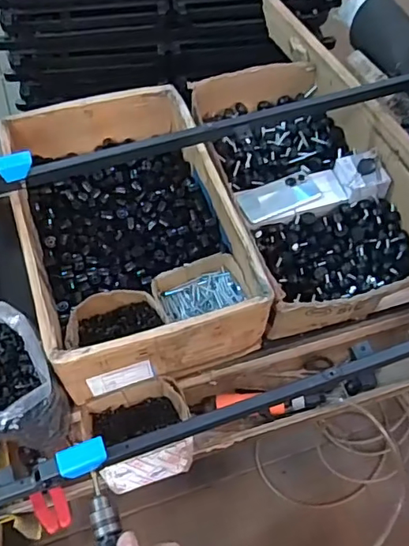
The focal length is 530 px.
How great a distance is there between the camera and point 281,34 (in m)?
1.265

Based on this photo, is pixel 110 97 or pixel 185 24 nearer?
pixel 110 97

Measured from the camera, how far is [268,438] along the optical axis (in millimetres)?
1507

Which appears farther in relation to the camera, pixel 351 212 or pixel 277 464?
pixel 277 464

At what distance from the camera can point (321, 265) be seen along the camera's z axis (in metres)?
1.000

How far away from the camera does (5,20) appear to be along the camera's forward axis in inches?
62.62

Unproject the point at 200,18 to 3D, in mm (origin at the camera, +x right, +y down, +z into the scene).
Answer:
(-13, -790, 1672)

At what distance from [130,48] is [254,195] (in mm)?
939

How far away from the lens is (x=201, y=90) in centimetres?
112.8

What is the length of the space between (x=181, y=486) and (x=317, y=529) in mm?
393

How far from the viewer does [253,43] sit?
5.681 ft

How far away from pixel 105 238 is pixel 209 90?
0.400m

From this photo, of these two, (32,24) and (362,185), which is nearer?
(362,185)

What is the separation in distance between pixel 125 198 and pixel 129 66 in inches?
34.26

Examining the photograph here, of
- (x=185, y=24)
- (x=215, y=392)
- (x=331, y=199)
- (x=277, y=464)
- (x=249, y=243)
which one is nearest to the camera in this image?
(x=249, y=243)

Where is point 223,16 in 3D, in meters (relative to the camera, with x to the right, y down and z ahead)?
(0.061, -0.805, 1.688)

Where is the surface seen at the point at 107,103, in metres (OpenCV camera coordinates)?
(-0.191, -0.333, 1.060)

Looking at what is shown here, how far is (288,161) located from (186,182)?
237 mm

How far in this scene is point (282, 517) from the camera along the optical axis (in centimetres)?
145.4

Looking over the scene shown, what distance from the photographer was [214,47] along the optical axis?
1.742 meters

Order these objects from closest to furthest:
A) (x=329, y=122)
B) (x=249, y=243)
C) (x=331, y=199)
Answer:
(x=249, y=243), (x=331, y=199), (x=329, y=122)

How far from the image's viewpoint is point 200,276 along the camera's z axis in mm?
982

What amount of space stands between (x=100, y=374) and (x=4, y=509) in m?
0.256
